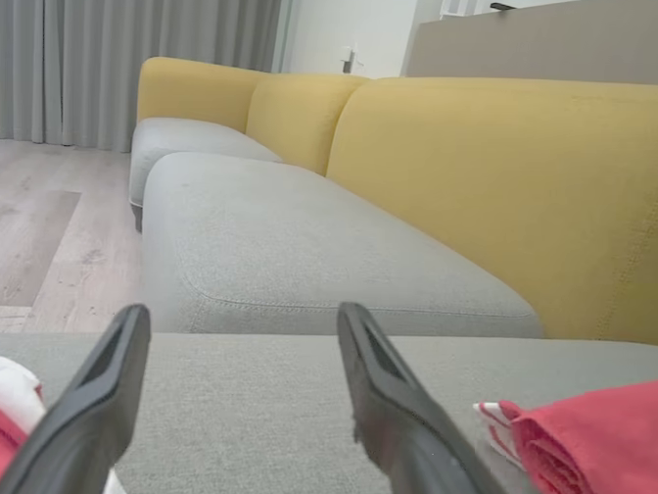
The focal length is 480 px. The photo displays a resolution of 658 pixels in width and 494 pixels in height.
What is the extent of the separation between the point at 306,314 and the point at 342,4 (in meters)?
2.241

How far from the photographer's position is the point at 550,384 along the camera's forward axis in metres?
0.422

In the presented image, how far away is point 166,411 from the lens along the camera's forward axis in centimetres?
27.2

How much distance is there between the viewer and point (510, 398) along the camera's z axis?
1.237ft

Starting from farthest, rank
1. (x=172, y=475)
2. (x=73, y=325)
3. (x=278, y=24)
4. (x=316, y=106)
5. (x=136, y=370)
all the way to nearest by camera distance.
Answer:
(x=278, y=24), (x=316, y=106), (x=73, y=325), (x=172, y=475), (x=136, y=370)

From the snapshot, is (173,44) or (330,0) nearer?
(330,0)

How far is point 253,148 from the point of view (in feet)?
6.248

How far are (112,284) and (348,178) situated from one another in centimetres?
77.0

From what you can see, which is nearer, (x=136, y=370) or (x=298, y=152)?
(x=136, y=370)

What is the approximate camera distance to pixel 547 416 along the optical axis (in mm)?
269

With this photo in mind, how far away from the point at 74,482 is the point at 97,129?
3604 millimetres

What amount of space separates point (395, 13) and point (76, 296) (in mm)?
1592

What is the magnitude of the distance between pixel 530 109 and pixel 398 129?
409 millimetres

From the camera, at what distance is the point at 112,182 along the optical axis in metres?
2.319

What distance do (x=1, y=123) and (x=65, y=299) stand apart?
257.6cm

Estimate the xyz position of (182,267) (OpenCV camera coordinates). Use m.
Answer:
(-0.199, 0.027, 0.631)

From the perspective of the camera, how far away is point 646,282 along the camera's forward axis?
0.729m

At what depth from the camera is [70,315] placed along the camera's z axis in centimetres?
103.8

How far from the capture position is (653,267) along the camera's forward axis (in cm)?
72.3

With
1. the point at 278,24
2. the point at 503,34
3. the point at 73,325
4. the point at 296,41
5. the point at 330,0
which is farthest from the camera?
the point at 278,24

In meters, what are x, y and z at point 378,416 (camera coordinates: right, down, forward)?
(0.008, 0.028, 0.080)

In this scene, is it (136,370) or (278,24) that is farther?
(278,24)

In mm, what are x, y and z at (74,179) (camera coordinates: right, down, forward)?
(-1276, -348, 2261)
